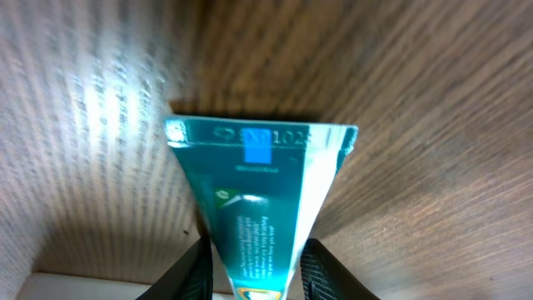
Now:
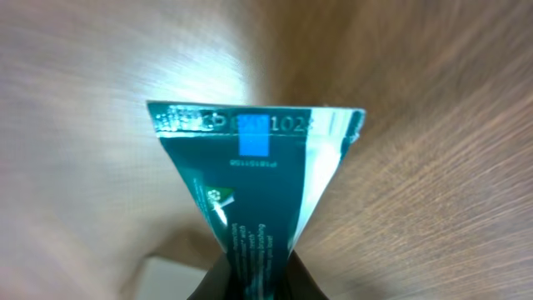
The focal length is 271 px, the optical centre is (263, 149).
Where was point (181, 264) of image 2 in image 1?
[90, 280]
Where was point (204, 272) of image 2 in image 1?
[131, 286]
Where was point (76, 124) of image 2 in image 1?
out of view
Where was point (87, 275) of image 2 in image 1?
out of view
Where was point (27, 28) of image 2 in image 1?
out of view
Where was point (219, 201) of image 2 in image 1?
moved
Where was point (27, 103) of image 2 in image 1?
out of view
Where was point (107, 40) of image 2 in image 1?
out of view
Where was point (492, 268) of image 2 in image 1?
out of view
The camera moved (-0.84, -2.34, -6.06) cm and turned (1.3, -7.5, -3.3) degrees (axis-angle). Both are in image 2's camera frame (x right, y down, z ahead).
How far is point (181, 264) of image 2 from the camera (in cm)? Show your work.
Match in image 1: (90, 280)
Lens distortion: small
With the camera's turn undone = (90, 280) rotated by (-1.3, 7.5, 3.3) degrees = (128, 269)
Parallax in x = 128 - 181 = -53 px
Pixels from centre = 128 - 263 = -135 px
Depth = (focal length * move right - pixels from centre * move ahead) / parallax = (271 * (-0.84) - (-135) * (-6.06)) / (-53) = (-227.64 - 818.1) / (-53) = -1045.74 / (-53) = 19.7 cm
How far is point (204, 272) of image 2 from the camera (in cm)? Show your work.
Match in image 1: (131, 286)
Lens distortion: small
With the camera's turn undone = (131, 286) rotated by (-1.3, 7.5, 3.3) degrees = (164, 280)
Parallax in x = 164 - 204 = -40 px
Pixels from centre = 164 - 263 = -99 px
Depth = (focal length * move right - pixels from centre * move ahead) / parallax = (271 * (-0.84) - (-99) * (-6.06)) / (-40) = (-227.64 - 599.94) / (-40) = -827.58 / (-40) = 20.7 cm
